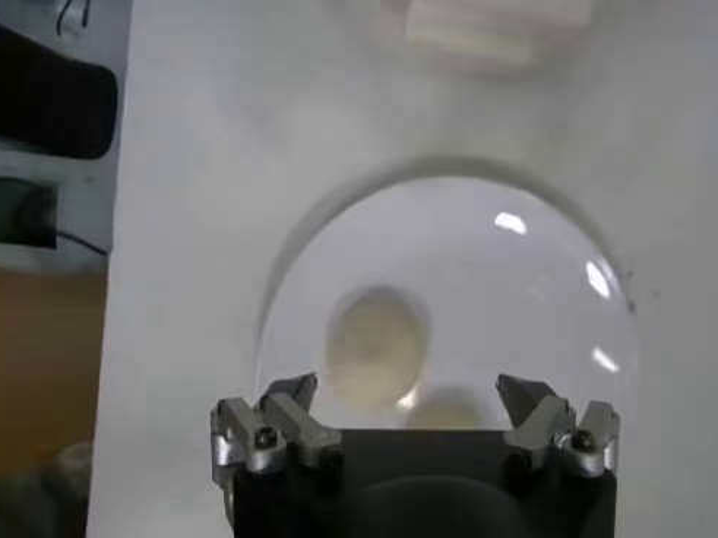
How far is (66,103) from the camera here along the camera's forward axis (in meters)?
0.83

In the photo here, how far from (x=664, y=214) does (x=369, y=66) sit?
0.929 feet

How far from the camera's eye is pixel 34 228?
0.90m

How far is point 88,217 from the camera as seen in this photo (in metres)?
0.90

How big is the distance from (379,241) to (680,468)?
0.33m

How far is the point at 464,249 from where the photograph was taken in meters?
0.38

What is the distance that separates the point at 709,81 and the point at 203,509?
561mm

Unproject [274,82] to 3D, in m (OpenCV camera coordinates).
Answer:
(-0.068, -0.151, 0.393)

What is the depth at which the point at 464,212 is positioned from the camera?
37.7 cm

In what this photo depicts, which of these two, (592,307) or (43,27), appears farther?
(43,27)

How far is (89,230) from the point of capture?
2.961 ft

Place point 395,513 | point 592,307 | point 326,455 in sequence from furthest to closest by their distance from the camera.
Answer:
point 592,307 → point 326,455 → point 395,513

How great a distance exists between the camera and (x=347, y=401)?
382 mm

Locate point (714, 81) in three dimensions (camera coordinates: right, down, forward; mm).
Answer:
(313, -165, 401)

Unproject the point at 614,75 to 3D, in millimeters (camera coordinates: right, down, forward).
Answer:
(221, -167, 400)

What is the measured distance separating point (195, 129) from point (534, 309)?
1.020 ft

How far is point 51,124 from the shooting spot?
2.700 feet

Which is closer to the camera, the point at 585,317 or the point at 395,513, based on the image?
the point at 395,513

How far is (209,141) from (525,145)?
0.26 metres

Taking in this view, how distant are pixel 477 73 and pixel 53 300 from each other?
3.613 feet

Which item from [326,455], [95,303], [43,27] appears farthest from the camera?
[95,303]

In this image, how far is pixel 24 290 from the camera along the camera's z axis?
44.18 inches

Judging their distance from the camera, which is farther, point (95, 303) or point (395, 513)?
point (95, 303)
